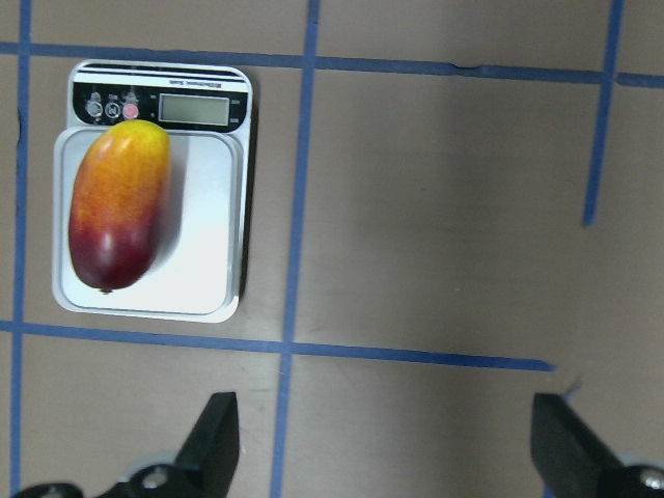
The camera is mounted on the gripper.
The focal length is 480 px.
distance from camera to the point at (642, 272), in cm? 41.3 centimeters, roughly.
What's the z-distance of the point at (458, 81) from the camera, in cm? 40.7 centimeters from the camera.
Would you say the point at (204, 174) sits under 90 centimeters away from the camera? Yes
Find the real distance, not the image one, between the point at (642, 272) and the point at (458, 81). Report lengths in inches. ~9.0 inches
